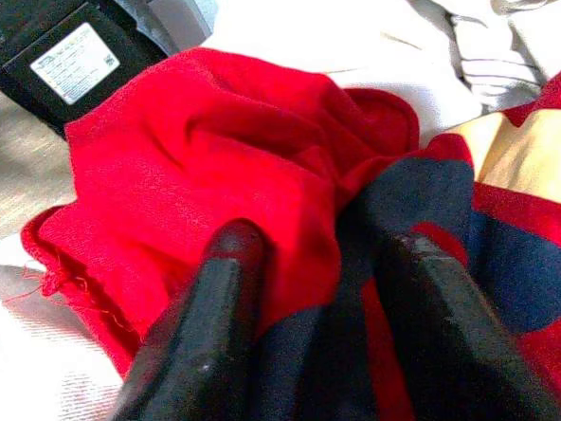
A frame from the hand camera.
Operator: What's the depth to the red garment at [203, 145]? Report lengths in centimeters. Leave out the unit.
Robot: 12
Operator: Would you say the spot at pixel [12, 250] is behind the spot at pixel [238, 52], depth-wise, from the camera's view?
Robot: no
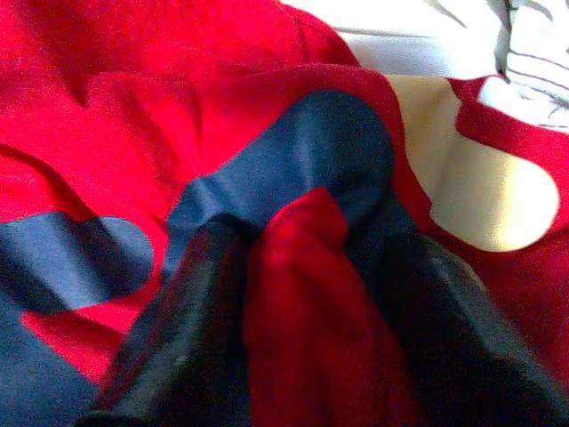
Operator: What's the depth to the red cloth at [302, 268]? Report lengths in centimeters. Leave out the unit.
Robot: 8
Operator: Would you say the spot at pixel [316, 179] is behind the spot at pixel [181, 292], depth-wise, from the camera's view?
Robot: yes
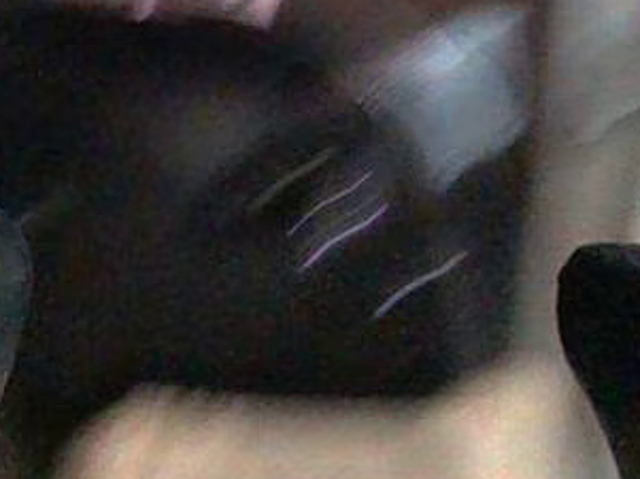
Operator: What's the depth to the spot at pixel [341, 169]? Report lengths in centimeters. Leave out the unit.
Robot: 25
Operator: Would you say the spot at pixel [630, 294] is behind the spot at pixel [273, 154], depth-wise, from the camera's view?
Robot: no
